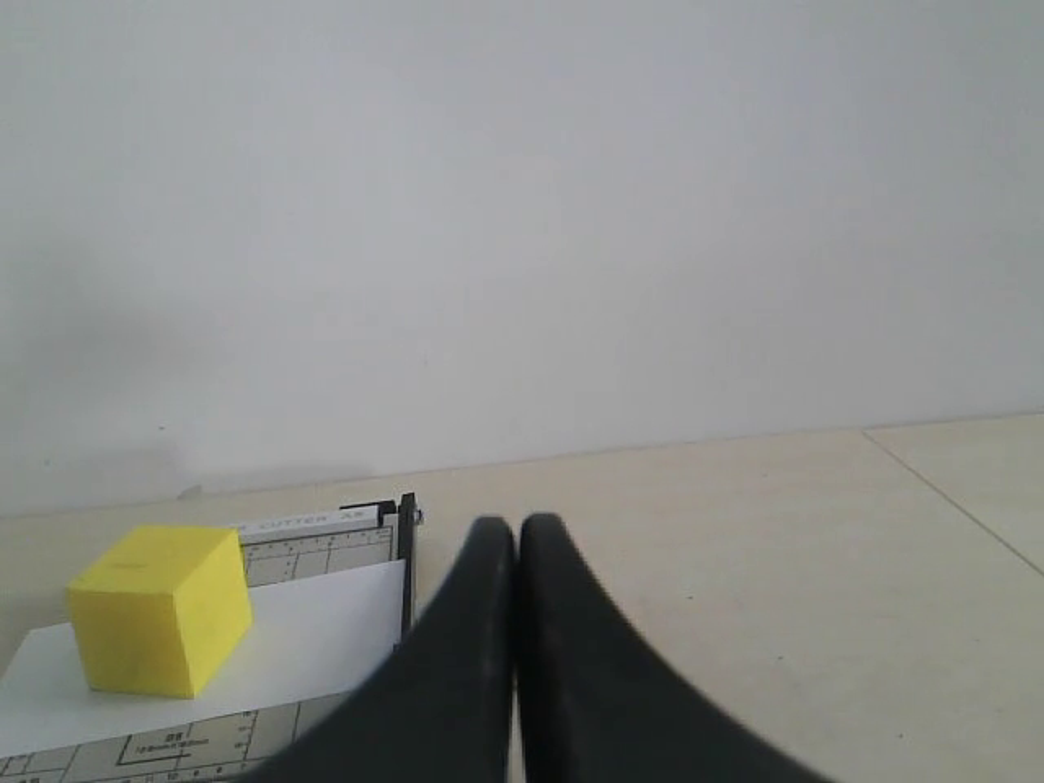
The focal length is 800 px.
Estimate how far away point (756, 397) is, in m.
0.724
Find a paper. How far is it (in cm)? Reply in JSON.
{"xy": [323, 632], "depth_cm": 45.1}
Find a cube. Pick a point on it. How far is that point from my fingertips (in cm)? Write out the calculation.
Where the fingertips would meet: at (516, 570), depth ≈ 12.0 cm
Cube: at (160, 607), depth ≈ 39.3 cm
Forward = object depth − fingertip depth = 39.3 − 12.0 = 27.3 cm
Right of the fingertips ≈ -17.3 cm
Down from the fingertips ≈ 9.0 cm
Total distance = √(forward² + right² + down²) = √(27.3² + (-17.3)² + 9.0²) = 33.5 cm
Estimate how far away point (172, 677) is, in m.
0.406
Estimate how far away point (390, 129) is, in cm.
60.9
